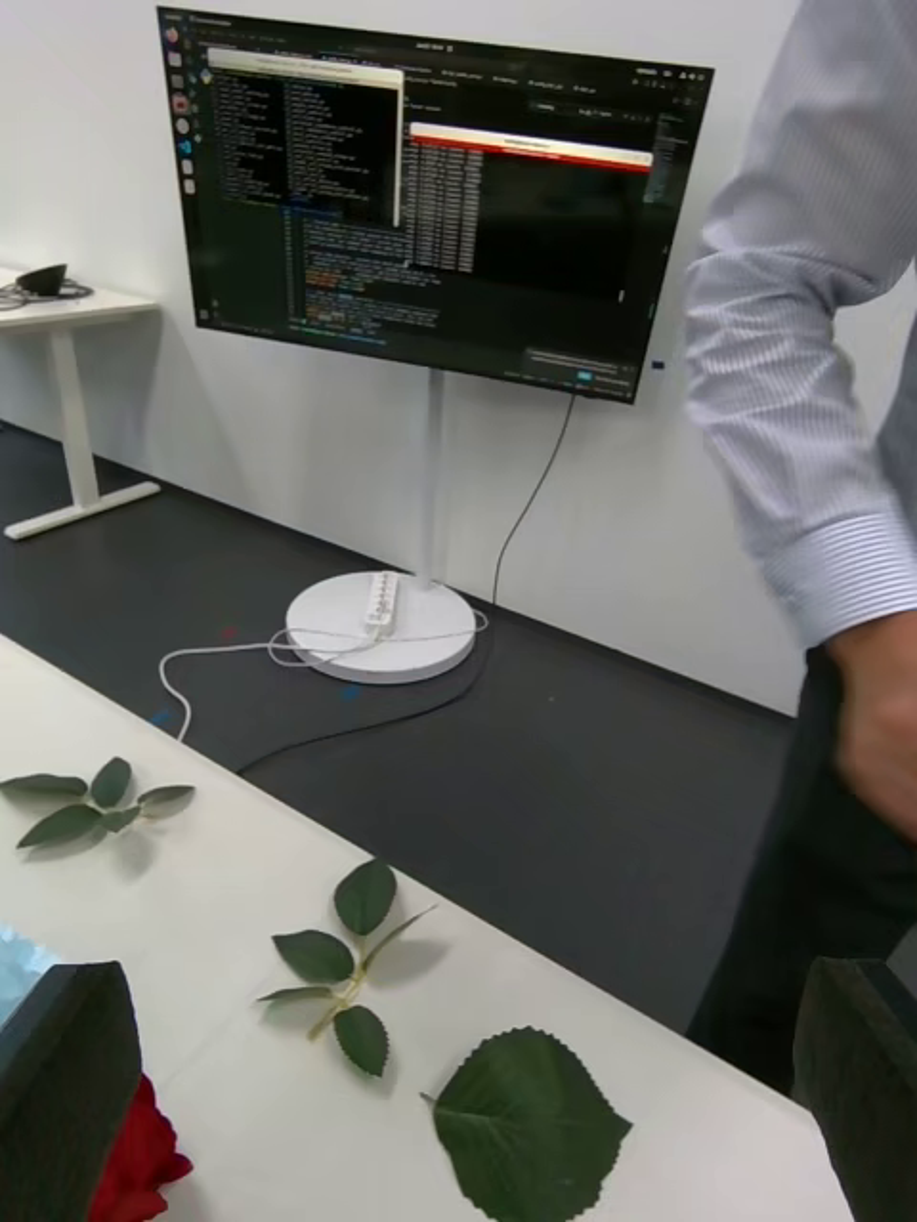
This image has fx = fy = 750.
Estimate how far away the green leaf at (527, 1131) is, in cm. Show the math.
Physical size ≈ 8.7 cm
Edges: (461, 1185), (593, 1080)
Apparent size = √((593 - 461)² + (1185 - 1080)²) = 169 px
Distance = focal length × physical size / apparent size = 750 × 8.7 / 169 = 38.6 cm
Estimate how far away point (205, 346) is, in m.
2.435
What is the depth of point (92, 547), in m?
2.487
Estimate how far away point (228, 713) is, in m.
1.844
